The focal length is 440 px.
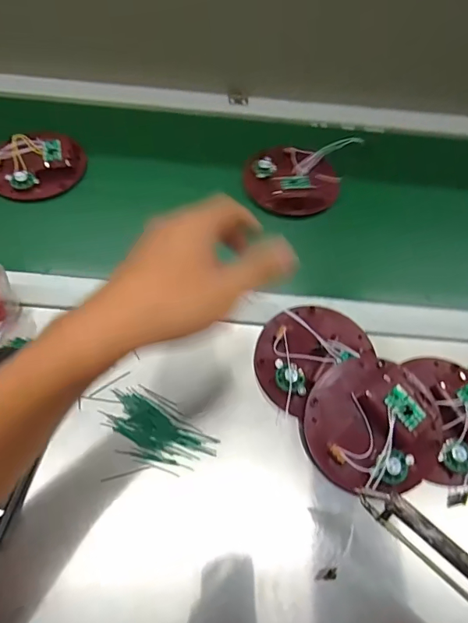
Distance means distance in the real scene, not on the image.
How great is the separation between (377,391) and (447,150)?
2.179 feet

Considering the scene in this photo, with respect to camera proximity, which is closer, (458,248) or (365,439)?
(365,439)

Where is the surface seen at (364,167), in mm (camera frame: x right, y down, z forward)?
(304, -337, 1025)

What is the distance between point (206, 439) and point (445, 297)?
0.81 metres

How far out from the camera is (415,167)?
3.056ft

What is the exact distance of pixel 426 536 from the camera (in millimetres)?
281

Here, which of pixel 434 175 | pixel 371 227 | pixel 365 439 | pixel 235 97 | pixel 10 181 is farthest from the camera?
pixel 371 227

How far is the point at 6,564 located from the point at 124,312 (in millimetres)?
427

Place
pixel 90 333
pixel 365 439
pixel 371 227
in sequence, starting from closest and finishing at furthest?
pixel 90 333 < pixel 365 439 < pixel 371 227

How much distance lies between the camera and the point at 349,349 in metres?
0.44

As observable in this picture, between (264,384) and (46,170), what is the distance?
37.8cm

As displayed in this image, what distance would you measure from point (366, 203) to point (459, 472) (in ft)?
2.59

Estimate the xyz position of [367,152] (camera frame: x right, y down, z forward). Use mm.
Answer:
(304, -363, 1002)

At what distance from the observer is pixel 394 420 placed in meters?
0.38

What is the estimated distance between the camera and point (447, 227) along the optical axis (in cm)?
94.8

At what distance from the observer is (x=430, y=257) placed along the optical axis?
1.00 metres

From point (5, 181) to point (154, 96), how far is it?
0.874 feet

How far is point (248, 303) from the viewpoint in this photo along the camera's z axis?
48.5 cm

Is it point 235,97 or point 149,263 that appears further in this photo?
point 235,97

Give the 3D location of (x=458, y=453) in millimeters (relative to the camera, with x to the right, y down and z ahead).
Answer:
(201, 128, 395)

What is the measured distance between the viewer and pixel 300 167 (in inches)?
22.64

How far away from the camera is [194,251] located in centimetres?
28.2
